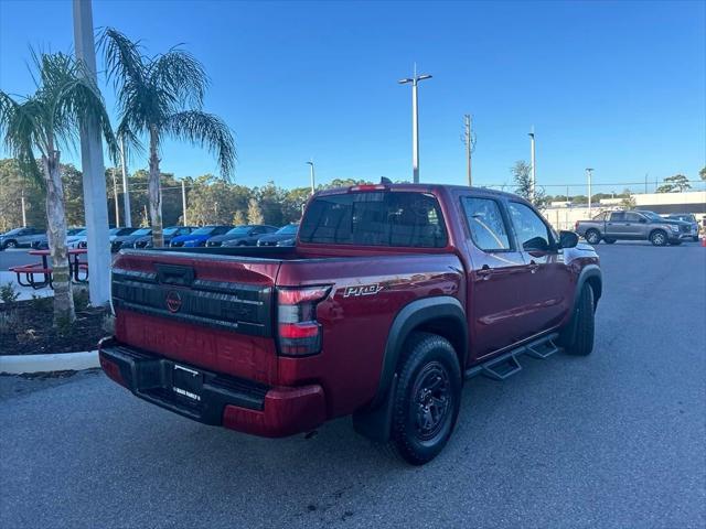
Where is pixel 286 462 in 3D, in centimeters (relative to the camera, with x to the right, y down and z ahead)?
(-46, 137, 352)

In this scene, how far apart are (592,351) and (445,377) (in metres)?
3.52

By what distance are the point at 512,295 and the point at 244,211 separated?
63673 mm

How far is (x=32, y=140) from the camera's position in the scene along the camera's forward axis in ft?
21.7

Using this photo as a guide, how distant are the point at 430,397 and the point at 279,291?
5.12 feet

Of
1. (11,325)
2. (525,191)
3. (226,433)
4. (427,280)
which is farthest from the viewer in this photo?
(525,191)

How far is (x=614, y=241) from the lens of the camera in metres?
29.6

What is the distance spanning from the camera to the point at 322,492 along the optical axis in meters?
3.16

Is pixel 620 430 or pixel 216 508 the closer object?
pixel 216 508

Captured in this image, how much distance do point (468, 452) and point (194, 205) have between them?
65.6 meters

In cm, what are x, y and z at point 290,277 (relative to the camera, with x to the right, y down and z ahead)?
(-32, 6, 258)

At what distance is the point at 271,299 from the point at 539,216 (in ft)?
12.0

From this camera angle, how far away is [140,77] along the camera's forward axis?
333 inches

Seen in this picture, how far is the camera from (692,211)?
73688 millimetres

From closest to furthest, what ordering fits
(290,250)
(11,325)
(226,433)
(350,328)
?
(350,328), (226,433), (290,250), (11,325)

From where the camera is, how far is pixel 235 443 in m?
3.80

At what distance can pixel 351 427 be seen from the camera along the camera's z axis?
4.14m

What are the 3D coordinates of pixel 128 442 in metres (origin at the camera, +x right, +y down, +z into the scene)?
(-1.68, 1.33, 3.81)

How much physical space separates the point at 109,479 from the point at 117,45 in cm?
725

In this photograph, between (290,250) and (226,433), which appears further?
(290,250)

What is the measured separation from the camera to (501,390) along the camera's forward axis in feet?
16.2

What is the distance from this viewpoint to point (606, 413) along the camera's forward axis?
4.34 m

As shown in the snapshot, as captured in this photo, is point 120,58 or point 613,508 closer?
point 613,508
